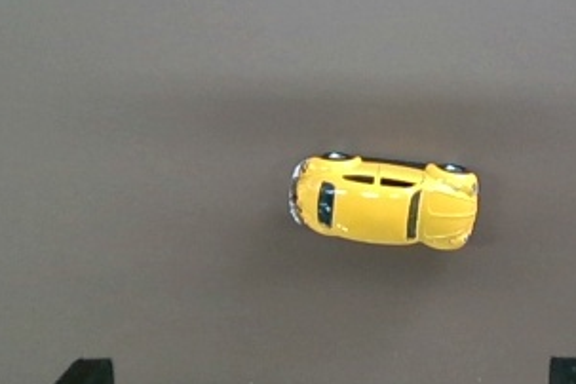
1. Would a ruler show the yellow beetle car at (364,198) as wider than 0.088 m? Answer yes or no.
no
